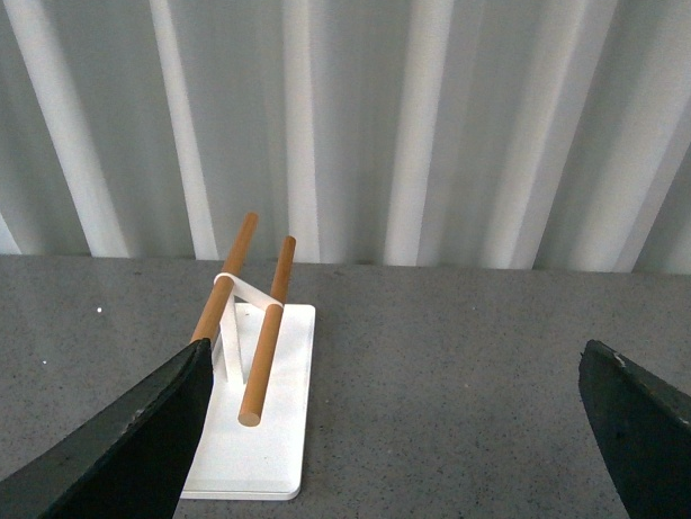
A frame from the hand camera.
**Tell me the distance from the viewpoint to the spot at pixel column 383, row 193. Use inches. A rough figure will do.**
25 inches

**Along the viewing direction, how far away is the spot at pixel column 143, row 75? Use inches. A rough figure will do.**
22 inches

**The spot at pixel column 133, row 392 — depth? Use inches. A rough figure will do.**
3 inches

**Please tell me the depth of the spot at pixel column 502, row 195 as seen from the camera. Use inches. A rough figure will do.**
25 inches

